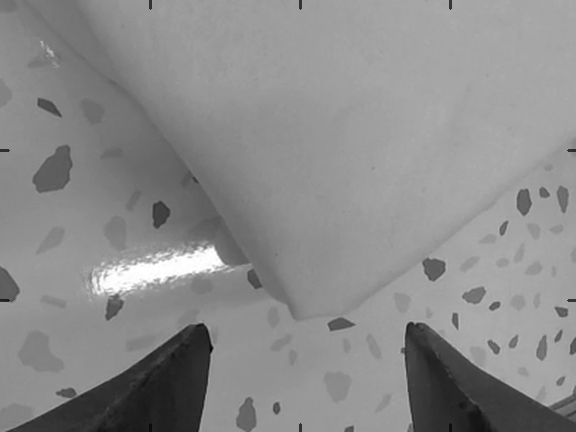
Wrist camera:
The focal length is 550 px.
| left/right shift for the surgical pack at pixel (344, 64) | 0.011 m right |
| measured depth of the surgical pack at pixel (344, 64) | 0.209 m |
